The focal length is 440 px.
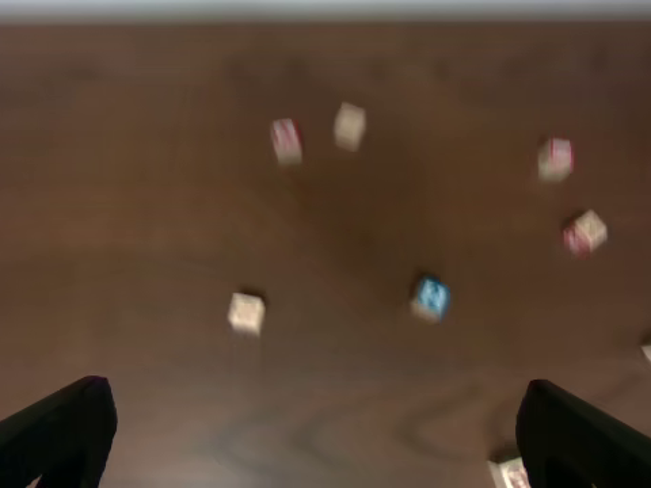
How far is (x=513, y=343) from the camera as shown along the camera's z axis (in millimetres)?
514

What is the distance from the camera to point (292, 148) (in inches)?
22.12

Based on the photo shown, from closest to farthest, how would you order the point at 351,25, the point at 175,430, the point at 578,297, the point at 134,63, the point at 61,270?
the point at 175,430, the point at 61,270, the point at 578,297, the point at 134,63, the point at 351,25

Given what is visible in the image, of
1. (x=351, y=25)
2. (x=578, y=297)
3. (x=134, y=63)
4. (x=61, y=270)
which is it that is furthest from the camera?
(x=351, y=25)

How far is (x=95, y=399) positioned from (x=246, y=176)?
1.564ft

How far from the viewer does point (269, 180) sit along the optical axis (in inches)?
21.58

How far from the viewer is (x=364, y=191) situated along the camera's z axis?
554 mm

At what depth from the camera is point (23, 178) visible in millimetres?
521

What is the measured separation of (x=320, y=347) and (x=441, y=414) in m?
0.150

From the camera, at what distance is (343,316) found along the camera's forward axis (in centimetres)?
50.6

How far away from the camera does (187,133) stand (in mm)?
558

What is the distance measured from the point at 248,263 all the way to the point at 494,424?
32.7 cm

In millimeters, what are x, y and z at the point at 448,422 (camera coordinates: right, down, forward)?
(133, 194, 482)

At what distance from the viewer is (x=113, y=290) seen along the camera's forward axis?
491mm

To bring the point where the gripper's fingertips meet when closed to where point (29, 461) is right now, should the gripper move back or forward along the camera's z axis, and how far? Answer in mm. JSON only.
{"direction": "back", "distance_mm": 28}

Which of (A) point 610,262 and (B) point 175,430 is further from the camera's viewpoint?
(A) point 610,262

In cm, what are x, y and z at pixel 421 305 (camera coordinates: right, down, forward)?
(10.5, 6.8, 49.0)

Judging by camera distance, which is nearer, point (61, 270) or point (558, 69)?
point (61, 270)

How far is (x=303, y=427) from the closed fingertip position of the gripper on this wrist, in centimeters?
40.6

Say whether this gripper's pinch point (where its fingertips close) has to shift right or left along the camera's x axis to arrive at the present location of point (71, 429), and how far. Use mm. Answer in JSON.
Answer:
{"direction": "left", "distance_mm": 42}

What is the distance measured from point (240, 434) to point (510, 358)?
0.313 m

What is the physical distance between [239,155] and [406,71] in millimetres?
262

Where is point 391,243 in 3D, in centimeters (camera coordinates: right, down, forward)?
(7.9, -0.1, 53.7)

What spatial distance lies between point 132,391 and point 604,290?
0.561m

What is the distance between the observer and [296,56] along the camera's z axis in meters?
0.606

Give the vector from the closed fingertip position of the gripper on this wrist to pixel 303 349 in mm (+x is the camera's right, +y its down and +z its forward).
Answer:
(-22, 83, 396)

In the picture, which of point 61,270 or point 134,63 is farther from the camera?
point 134,63
